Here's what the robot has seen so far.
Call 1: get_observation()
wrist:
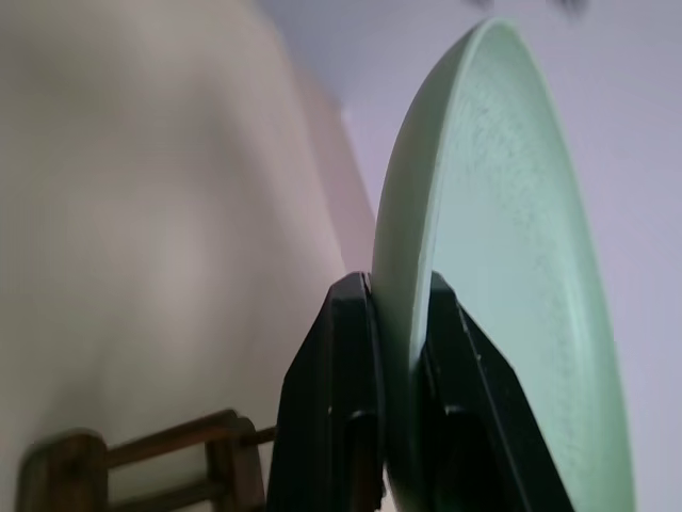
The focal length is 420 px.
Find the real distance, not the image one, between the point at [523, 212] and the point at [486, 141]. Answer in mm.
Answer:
44 millimeters.
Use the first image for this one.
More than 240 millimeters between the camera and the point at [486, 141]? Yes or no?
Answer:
No.
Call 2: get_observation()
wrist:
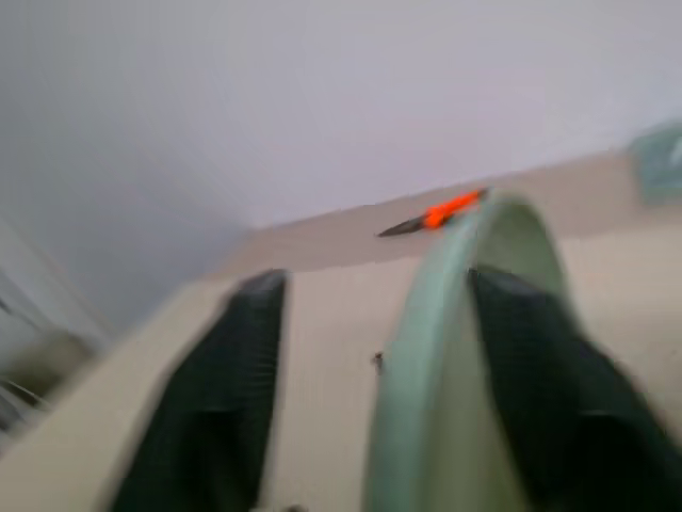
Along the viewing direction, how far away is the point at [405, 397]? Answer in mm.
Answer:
85 millimeters.
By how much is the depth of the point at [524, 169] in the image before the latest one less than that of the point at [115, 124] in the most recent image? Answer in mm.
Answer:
670 millimeters.
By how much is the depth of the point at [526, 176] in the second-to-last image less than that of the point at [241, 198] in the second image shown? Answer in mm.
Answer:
655 millimeters.
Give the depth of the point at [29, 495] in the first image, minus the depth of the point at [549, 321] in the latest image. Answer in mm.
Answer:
83 millimeters.
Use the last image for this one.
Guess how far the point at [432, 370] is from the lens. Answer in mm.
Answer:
89 millimeters.
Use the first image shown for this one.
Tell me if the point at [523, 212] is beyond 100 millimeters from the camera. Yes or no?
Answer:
Yes.
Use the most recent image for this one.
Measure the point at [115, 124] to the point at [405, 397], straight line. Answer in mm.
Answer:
942 millimeters.
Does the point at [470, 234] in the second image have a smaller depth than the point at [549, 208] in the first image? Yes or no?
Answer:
Yes.
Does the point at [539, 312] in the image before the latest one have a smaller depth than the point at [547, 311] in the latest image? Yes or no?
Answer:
No.
